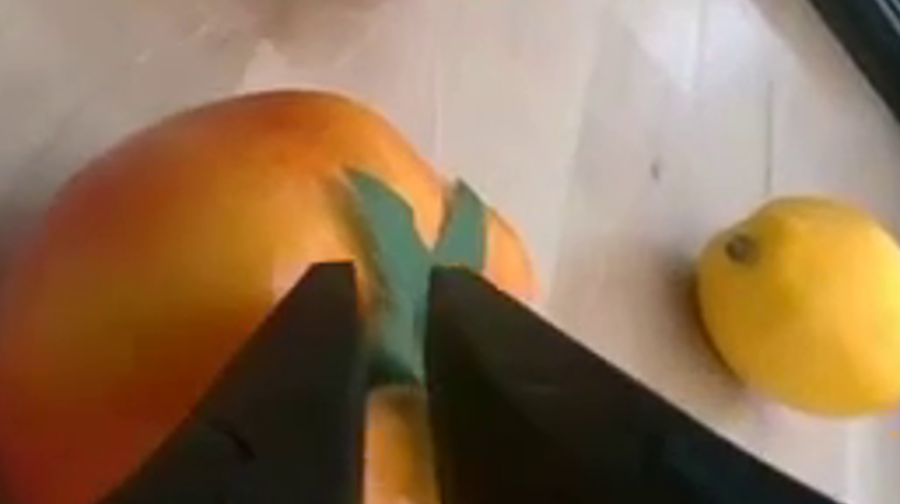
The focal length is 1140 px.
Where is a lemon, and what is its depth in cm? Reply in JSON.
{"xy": [814, 288], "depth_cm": 26.8}
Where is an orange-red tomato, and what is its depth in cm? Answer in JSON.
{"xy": [190, 225], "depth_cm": 12.0}
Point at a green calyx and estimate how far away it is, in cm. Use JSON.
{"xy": [400, 260], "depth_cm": 12.2}
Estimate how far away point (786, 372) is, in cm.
27.5
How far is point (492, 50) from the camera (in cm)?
26.8
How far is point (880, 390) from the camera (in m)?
0.276
